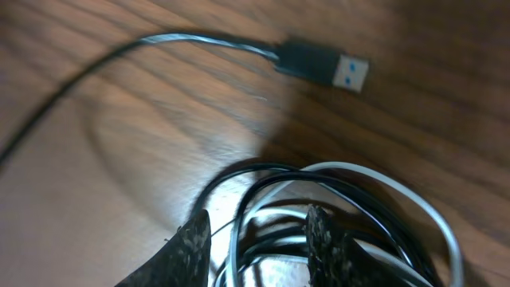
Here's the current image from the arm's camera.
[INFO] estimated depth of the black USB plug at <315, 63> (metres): 0.12
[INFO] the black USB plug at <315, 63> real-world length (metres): 0.04
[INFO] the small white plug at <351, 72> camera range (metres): 0.12
